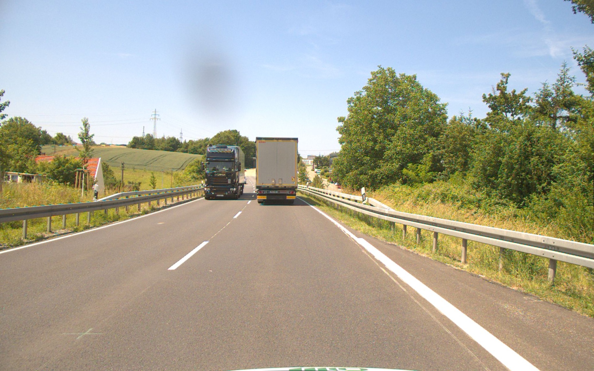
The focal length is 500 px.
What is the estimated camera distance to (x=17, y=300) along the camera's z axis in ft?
21.6

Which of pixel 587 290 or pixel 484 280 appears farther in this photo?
pixel 484 280

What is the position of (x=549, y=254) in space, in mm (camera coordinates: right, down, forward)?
(3740, 1041, 7536)

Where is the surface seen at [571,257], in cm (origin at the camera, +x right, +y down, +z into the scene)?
(384, 102, 711)

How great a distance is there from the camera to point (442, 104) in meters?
46.0

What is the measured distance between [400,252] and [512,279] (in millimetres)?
3073

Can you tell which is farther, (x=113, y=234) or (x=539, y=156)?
(x=539, y=156)

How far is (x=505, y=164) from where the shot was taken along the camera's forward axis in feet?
89.1

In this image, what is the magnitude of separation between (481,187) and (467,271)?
21.6 meters

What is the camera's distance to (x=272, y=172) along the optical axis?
1174 inches

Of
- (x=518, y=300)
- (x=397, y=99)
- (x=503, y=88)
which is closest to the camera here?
(x=518, y=300)

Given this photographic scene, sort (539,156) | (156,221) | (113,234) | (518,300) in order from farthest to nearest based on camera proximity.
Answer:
(539,156), (156,221), (113,234), (518,300)

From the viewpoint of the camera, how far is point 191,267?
9.00 meters

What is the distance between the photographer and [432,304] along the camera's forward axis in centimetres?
646

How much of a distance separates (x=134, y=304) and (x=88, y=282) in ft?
6.04

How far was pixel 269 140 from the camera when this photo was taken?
1179 inches

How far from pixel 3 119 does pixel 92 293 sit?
14.9m

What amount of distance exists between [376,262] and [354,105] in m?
39.5

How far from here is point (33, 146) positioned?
67.1 m

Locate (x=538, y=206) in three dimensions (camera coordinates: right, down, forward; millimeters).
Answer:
(11581, 1100, 24413)

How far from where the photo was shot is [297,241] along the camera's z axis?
13125 millimetres

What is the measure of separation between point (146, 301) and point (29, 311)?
53.2 inches

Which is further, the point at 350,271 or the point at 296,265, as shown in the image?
the point at 296,265
